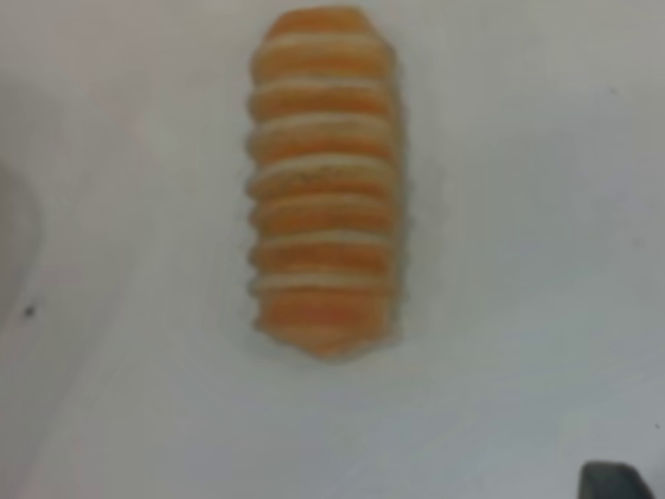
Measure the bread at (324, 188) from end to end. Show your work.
Real size: about 14.8 cm
Opposite edges: (324, 7), (324, 356)
Size in the image = 356 - 7 = 349 px
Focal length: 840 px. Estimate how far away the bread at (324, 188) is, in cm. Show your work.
Distance = focal length * real size / size in the image = 840 * 14.8 / 349 = 35.6 cm
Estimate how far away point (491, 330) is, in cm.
33.7
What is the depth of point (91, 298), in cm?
38.4
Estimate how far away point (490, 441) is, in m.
0.327
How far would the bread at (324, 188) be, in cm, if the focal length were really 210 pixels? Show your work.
Distance = focal length * real size / size in the image = 210 * 14.8 / 349 = 8.9 cm
